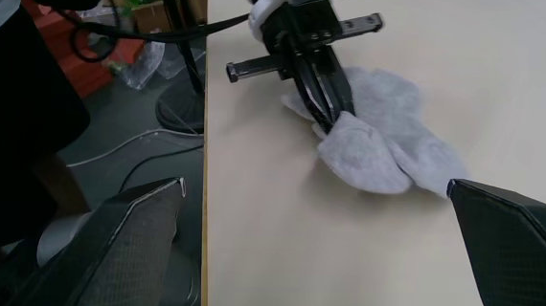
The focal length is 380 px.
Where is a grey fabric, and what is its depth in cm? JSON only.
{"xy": [386, 99], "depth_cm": 30.7}
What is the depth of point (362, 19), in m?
0.288
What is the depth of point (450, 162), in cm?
24.5
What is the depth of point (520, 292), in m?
0.071
